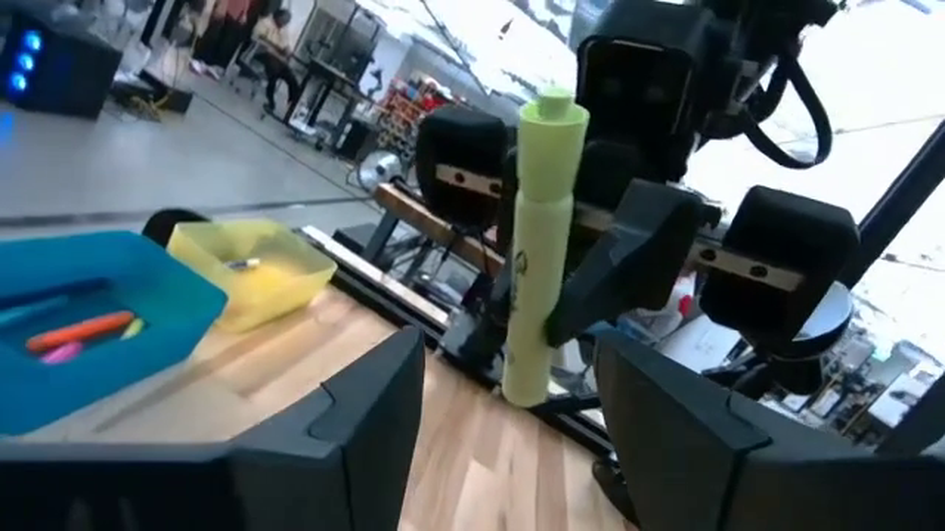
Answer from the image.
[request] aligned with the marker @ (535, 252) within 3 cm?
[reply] Yes
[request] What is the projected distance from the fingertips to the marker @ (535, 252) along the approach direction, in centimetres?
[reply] 4.7
